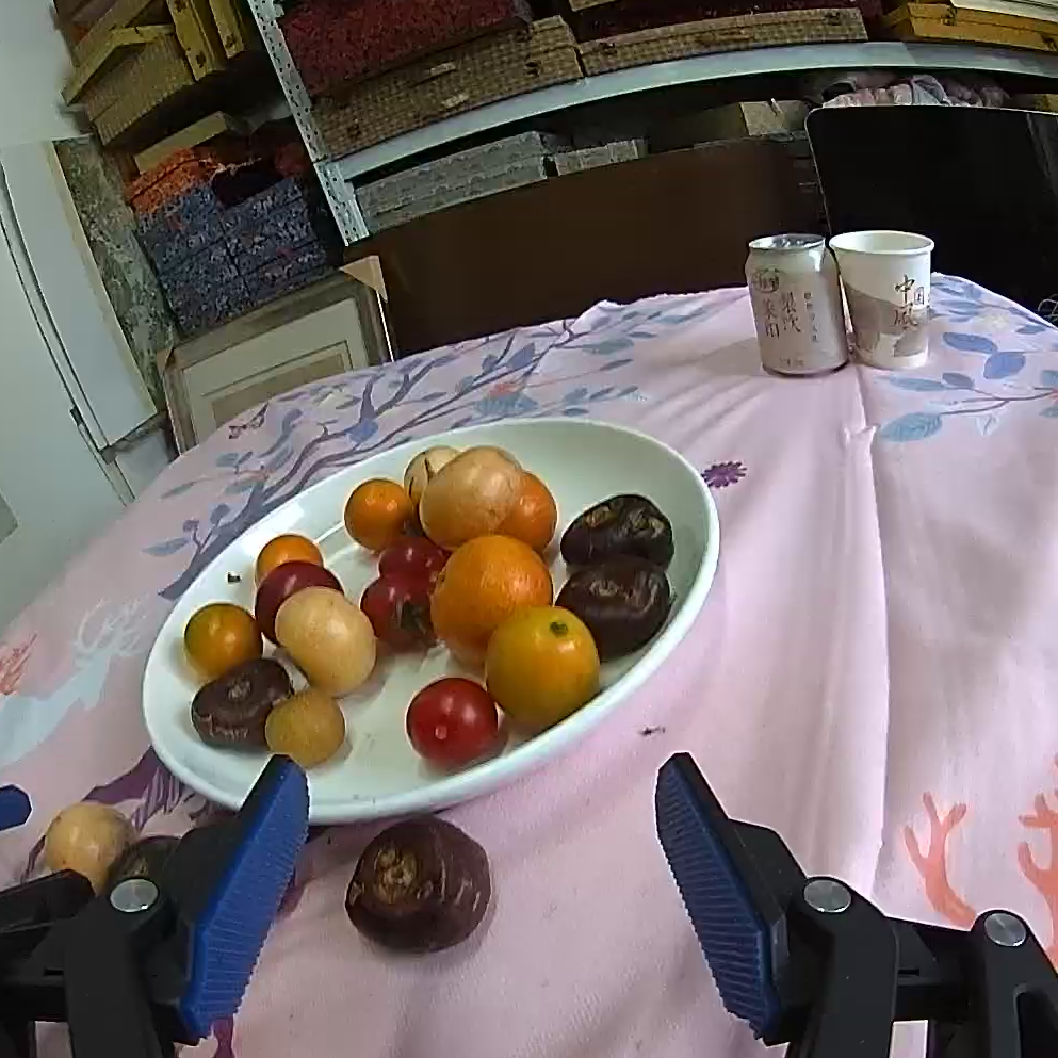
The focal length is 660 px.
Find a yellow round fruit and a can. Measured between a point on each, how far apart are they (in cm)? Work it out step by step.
Yellow round fruit: pixel (542, 658), depth ≈ 19.5 cm
Can: pixel (797, 316), depth ≈ 36.3 cm
Offset in the image plane ≈ 27.3 cm
Depth offset = 36.3 - 19.5 = 16.8 cm
Distance = √(offset in the image plane² + depth offset²) = √(27.3² + 16.8²) = 32.1 cm
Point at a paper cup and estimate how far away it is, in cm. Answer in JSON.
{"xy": [885, 269], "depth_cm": 31.1}
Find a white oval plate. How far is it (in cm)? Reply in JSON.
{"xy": [589, 460], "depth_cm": 32.3}
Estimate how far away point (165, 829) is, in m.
0.239
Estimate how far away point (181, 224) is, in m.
1.333
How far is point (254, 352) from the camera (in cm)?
134.2
